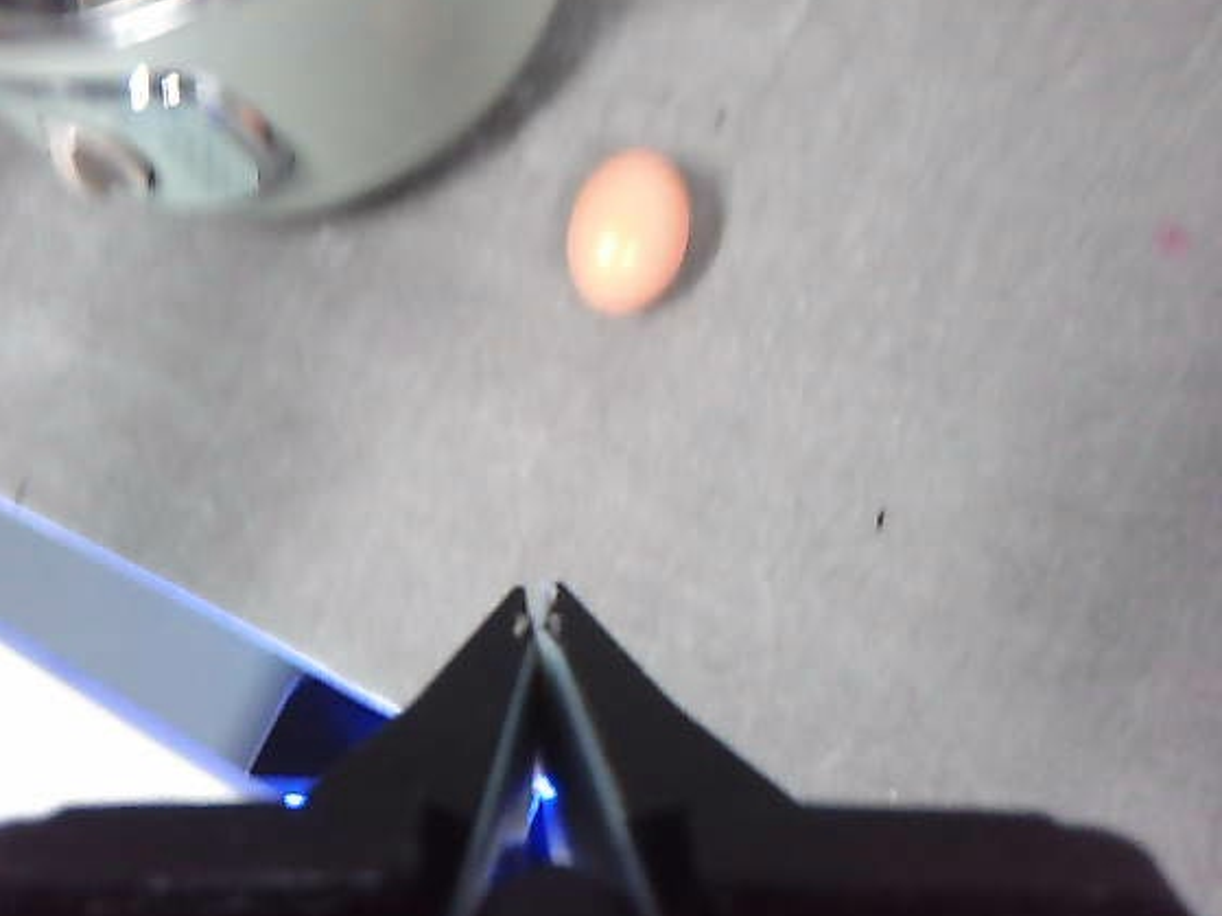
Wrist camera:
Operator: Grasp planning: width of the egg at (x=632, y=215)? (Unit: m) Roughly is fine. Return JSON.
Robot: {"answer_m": 0.04}
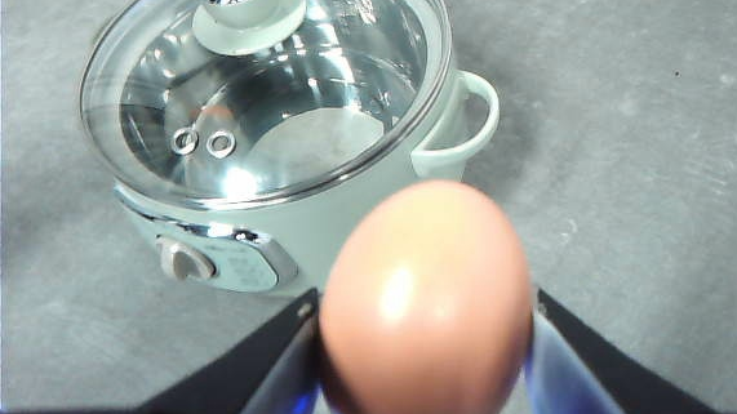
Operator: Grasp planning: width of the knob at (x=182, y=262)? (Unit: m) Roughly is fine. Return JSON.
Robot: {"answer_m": 0.03}
